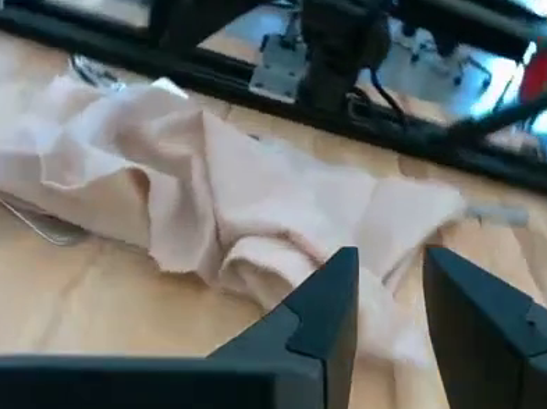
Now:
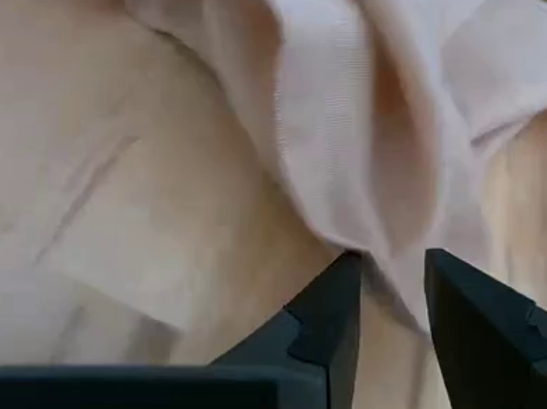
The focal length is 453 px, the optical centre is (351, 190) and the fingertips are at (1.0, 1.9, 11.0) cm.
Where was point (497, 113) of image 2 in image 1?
[393, 259]
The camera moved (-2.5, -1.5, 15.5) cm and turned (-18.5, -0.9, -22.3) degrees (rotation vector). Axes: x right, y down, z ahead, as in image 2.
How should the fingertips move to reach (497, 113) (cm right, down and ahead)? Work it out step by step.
In image 1: (393, 259)
Lens distortion: small
With the camera's turn undone = (393, 259) rotated by (18.5, 0.9, 22.3) degrees = (399, 127)
Parallax in x = 399 - 497 = -98 px
Pixels from centre = 399 - 351 = 48 px
Depth = (focal length · move right - pixels from centre · move ahead) / parallax = (453 · (-2.5) - 48 · 15.5) / (-98) = (-1132.5 - 744) / (-98) = -1876.5 / (-98) = 19.1 cm
Right of the camera = (x - centre x) · depth / focal length = (497 - 351) · 19.1 / 453 = 6.2 cm
Down from the camera = (y - centre y) · depth / focal length = (113 - 190) · 19.1 / 453 = -3.2 cm
From the fingertips = (right, down, depth) - fingertips = (6.2, -3.2, 19.1) - (1.0, 1.9, 11.0) = (5.2, -5.1, 8.1) cm
Between the fingers? no
